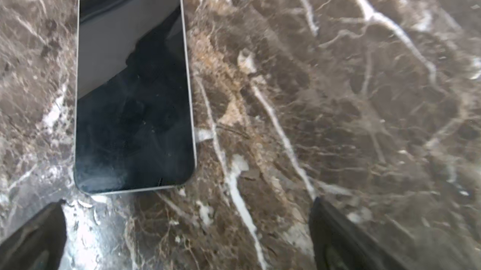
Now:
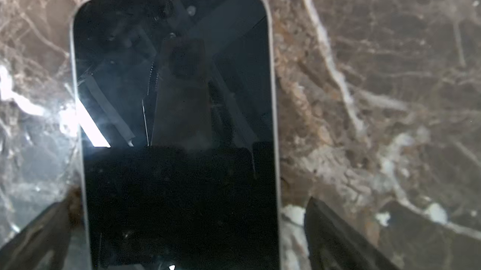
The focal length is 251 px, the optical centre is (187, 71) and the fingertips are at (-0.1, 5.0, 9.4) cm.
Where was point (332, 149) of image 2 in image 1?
[304, 226]
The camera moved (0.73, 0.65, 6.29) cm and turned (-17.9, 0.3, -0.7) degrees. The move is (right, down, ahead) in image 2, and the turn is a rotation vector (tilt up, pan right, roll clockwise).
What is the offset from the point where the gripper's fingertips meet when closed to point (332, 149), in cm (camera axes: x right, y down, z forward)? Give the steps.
In image 1: (304, 226)
Lens distortion: small
Corrected for the turn = (304, 226) rotated by (17.9, -0.3, 0.7) degrees = (287, 134)
Parallax in x = 287 - 332 = -45 px
Pixels from centre = 287 - 187 = 100 px
Depth = (focal length * move right - pixels from centre * move ahead) / parallax = (251 * 0.73 - 100 * 6.29) / (-45) = (183.23 - 629) / (-45) = -445.77 / (-45) = 9.9 cm
Right of the camera ≈ 5.7 cm
Down from the camera ≈ 2.9 cm
From the fingertips = (right, down, depth) - fingertips = (5.7, 2.9, 9.9) - (-0.1, 5.0, 9.4) = (5.8, -2.1, 0.5) cm
Would closing now pinch that exact spot? no
